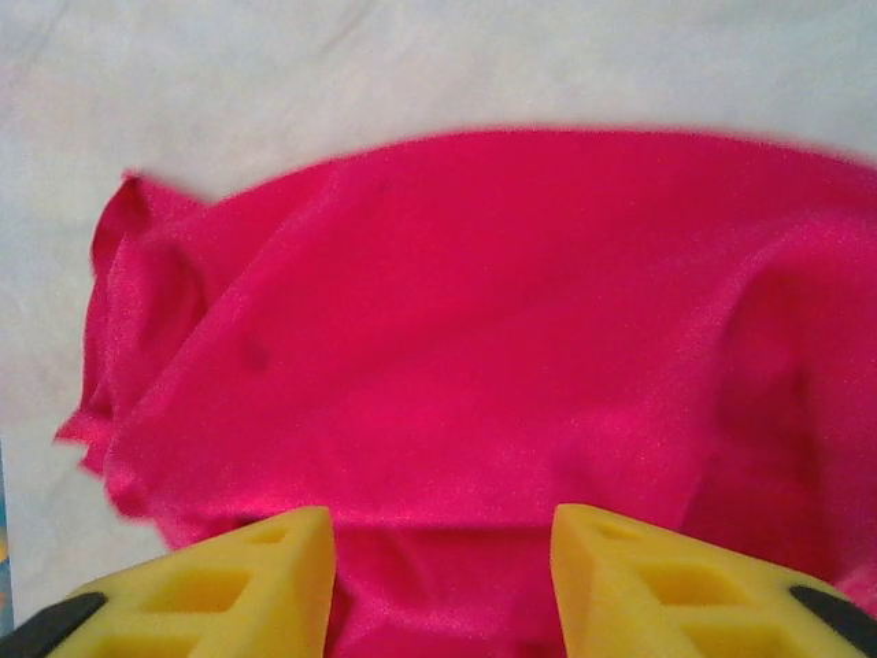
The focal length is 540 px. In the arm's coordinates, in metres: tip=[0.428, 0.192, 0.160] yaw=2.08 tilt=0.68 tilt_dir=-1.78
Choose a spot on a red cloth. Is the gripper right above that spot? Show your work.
Red cloth: pixel (443, 339)
Spot straight below the gripper: (615, 415)
Offset right in the image ≈ -0.074 m
Offset up in the image ≈ 0.028 m
Image right, in the arm's axes = (cos(yaw), sin(yaw)) = (cos(2.08), sin(2.08)) = (-0.487, 0.873)
Image up, in the arm's axes = (-sin(yaw), cos(yaw)) = (-0.873, -0.487)
Move = offset right · image right + offset up · image up = -0.074 · (-0.487, 0.873) + 0.028 · (-0.873, -0.487) = (0.012, -0.078) m
Goal = tip + move = (0.428, 0.192) + (0.012, -0.078) = (0.440, 0.114) m
Distance to move = √(0.012² + (-0.078)²) = 0.079 m
Lined up (within 0.02 m)? 0.079 ≥ 0.02, so no
